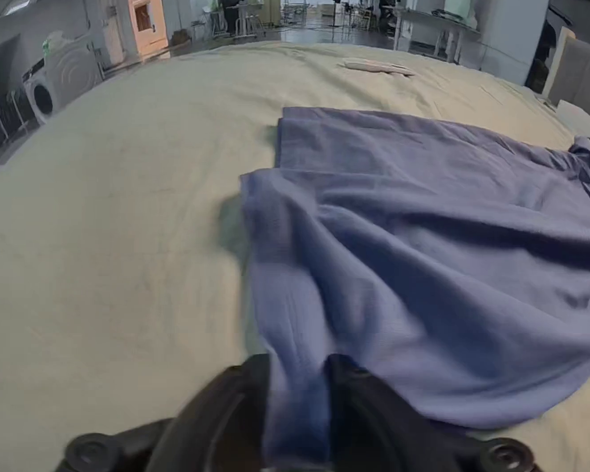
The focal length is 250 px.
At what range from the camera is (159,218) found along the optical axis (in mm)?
173

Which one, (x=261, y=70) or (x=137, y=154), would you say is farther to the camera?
(x=261, y=70)

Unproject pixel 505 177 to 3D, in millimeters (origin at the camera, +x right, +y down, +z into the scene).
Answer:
(219, -66, 200)

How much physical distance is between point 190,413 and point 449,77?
29.06 inches

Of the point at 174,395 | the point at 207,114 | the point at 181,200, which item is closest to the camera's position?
the point at 174,395

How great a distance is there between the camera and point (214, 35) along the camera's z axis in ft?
14.532

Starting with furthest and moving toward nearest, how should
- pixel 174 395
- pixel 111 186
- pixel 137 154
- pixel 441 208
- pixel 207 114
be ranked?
pixel 207 114
pixel 137 154
pixel 111 186
pixel 441 208
pixel 174 395

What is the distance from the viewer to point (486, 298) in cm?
10.7

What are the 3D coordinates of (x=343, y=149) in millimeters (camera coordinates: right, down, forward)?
(41, -73, 204)

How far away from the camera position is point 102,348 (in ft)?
0.366

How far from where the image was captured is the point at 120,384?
0.099 m

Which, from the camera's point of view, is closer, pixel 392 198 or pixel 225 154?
pixel 392 198

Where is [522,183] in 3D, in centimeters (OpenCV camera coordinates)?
(24.2, -6.1, 19.5)

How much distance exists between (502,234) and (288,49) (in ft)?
2.330

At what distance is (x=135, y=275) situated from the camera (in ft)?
0.467

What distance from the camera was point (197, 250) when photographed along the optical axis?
0.152 metres

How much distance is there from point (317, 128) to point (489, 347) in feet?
0.709

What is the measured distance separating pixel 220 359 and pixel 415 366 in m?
0.094

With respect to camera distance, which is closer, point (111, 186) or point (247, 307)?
point (247, 307)

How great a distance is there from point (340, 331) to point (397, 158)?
6.46 inches

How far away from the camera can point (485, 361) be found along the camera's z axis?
92mm

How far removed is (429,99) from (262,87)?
262mm

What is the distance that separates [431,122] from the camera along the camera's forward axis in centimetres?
23.9
